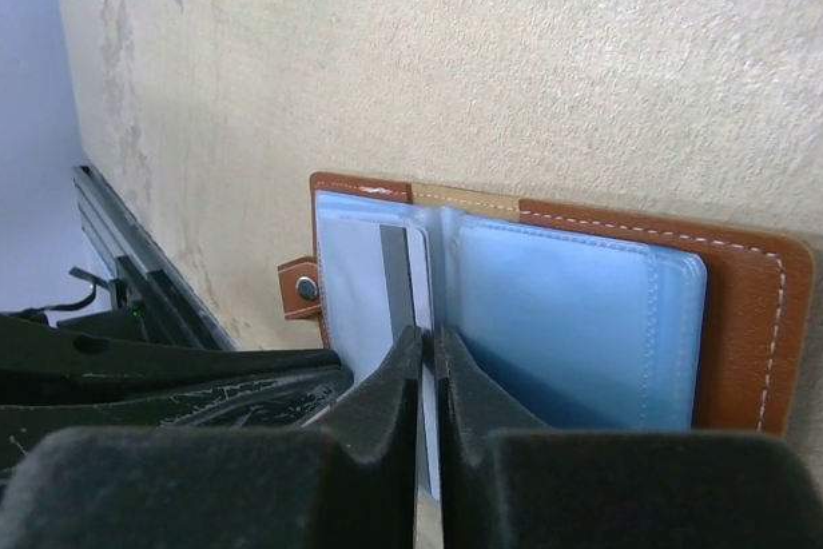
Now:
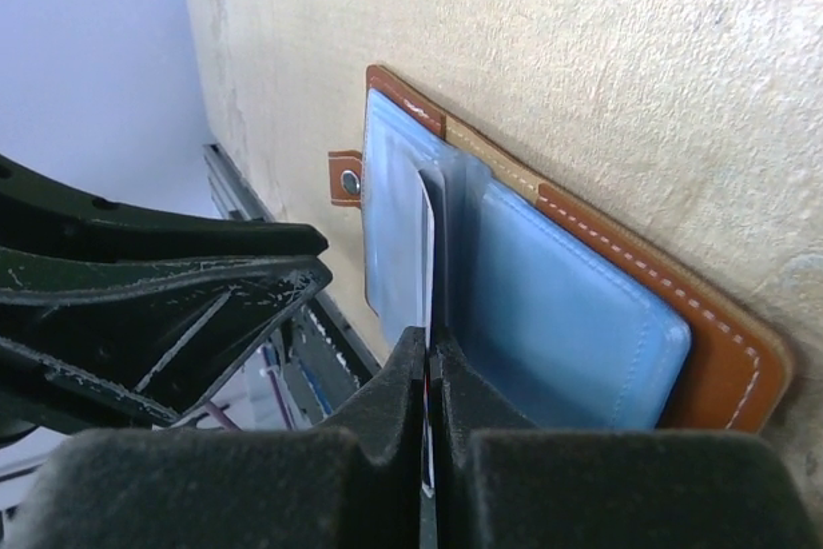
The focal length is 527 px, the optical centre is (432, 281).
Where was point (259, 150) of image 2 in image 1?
[173, 207]
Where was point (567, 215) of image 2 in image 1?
moved
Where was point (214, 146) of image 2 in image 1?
[86, 168]
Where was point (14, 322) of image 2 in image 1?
out of view
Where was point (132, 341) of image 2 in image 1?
hidden
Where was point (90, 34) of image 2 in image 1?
out of view
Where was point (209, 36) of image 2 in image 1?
[96, 56]
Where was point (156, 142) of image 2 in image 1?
[11, 162]
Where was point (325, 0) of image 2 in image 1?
[313, 100]
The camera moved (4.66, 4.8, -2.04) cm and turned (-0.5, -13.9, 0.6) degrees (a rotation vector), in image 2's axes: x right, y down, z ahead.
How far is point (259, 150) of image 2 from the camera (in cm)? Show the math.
Same point in image 1: (173, 207)
Lens distortion: small
Corrected for the turn = (173, 207) rotated by (0.5, 13.9, -0.6) degrees = (316, 210)
Disparity in y = 210 - 150 = 60 px
Pixels from centre = 210 - 281 = -71 px
Depth = (focal length × move down - pixels from centre × move ahead) / disparity = (527 × 4.8 - (-71) × (-2.04)) / 60 = (2529.6 - 144.84) / 60 = 2384.76 / 60 = 39.7 cm
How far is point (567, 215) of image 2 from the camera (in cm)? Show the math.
Same point in image 1: it moved, so can't triangulate
Depth ≈ 10.6 cm
